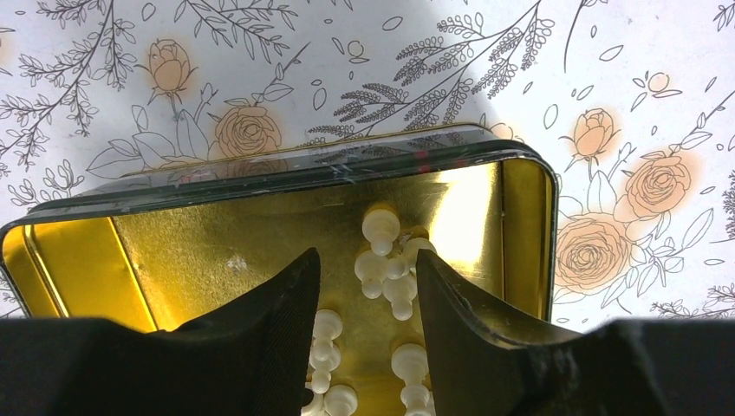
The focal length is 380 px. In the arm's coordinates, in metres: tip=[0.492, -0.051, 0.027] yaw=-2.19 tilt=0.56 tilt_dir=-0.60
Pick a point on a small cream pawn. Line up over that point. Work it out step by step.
Small cream pawn: at (381, 225)
Where the gripper would land: (369, 251)
Offset right in the picture ≈ 0.004 m
Offset up in the picture ≈ 0.009 m
Picture right, in the arm's axes = (cos(yaw), sin(yaw)) = (cos(-2.19), sin(-2.19)) = (-0.580, -0.814)
Picture up, in the arm's axes = (-sin(yaw), cos(yaw)) = (0.814, -0.580)
Move = offset right * picture right + offset up * picture up = 0.004 * (-0.580, -0.814) + 0.009 * (0.814, -0.580) = (0.005, -0.008) m
New position = tip + move = (0.492, -0.051) + (0.005, -0.008) = (0.497, -0.059) m
Length of the move = sqrt(0.005^2 + (-0.008)^2) = 0.009 m
Already lined up (within 0.02 m)? 0.009 < 0.02, so yes
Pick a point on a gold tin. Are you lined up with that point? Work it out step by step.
Gold tin: at (139, 253)
Where the gripper would land: (369, 251)
Offset right in the picture ≈ -0.105 m
Offset up in the picture ≈ -0.006 m
Picture right, in the arm's axes = (cos(yaw), sin(yaw)) = (cos(-2.19), sin(-2.19)) = (-0.580, -0.814)
Picture up, in the arm's axes = (-sin(yaw), cos(yaw)) = (0.814, -0.580)
Move = offset right * picture right + offset up * picture up = -0.105 * (-0.580, -0.814) + (-0.006) * (0.814, -0.580) = (0.056, 0.089) m
New position = tip + move = (0.492, -0.051) + (0.056, 0.089) = (0.548, 0.038) m
Length of the move = sqrt(0.056^2 + 0.089^2) = 0.105 m
Lined up (within 0.02 m)? 0.105 >= 0.02, so no
